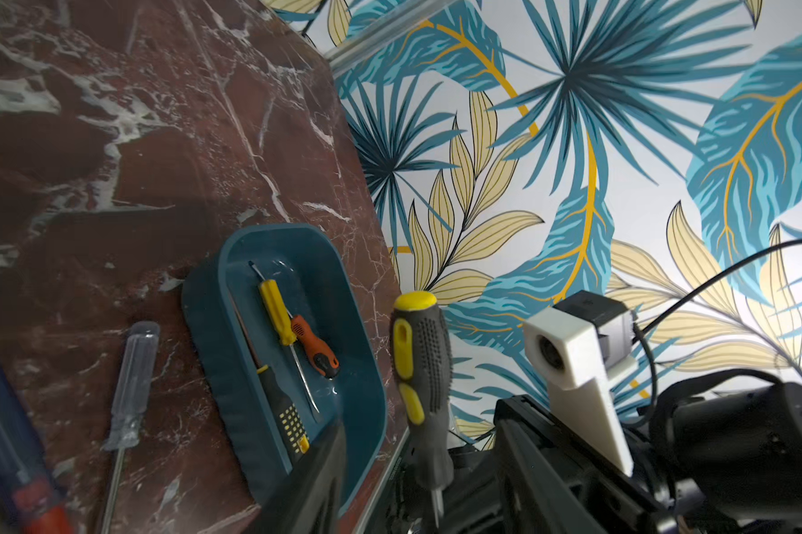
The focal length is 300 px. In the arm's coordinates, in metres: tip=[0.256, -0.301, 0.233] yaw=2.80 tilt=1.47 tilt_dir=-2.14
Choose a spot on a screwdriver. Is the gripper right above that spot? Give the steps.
Screwdriver: at (424, 413)
Where the gripper would land: (34, 512)
Error right in the picture ≈ 0.021 m
Error up in the picture ≈ 0.016 m
Picture right, in the arm's axes = (cos(yaw), sin(yaw)) = (cos(2.80), sin(2.80)) = (-0.942, 0.335)
Picture up, in the arm's axes = (-sin(yaw), cos(yaw)) = (-0.335, -0.942)
Move = error right · picture right + error up · picture up = 0.021 · (-0.942, 0.335) + 0.016 · (-0.335, -0.942) = (-0.025, -0.008) m
New position = tip + move = (0.256, -0.301) + (-0.025, -0.008) = (0.231, -0.309) m
Length of the move = √((-0.025)² + (-0.008)²) = 0.026 m
Lined up (within 0.02 m)? 0.026 ≥ 0.02, so no
